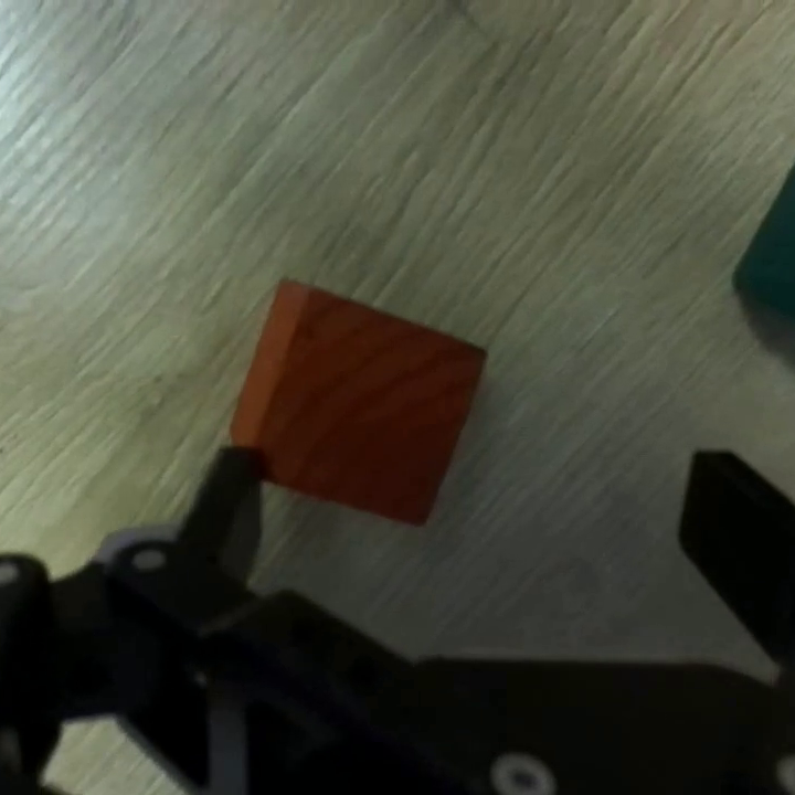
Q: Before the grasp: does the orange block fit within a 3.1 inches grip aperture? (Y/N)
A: Y.
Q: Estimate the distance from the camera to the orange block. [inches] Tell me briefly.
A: The depth of the orange block is 6.3 inches.
